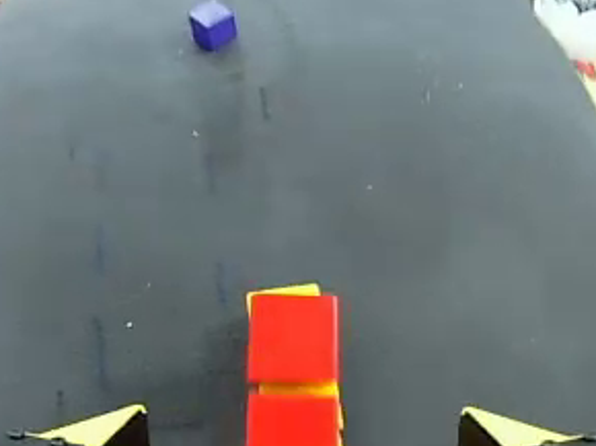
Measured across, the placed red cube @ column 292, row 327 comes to 3 centimeters.
